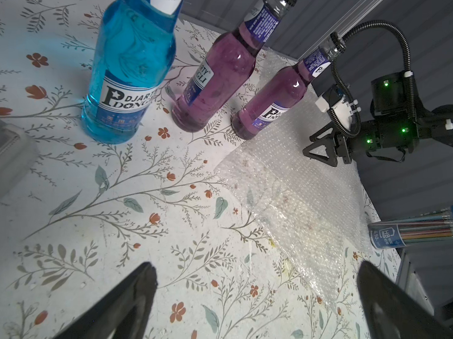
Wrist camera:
Question: Is your hand currently to the right of the bubble wrap at <302, 197>? (yes/no)
Answer: No

Question: To bring the bright blue wine bottle to the bubble wrap at <302, 197>, is the motion to the right or to the left in the image?
Answer: right

Question: In the image, should the bubble wrap at <302, 197> move up or down to reach the bright blue wine bottle?
Answer: up

Question: Which way does the bright blue wine bottle need to move relative to the camera to reach the bubble wrap at <302, 197>, farther or closer?
Answer: farther

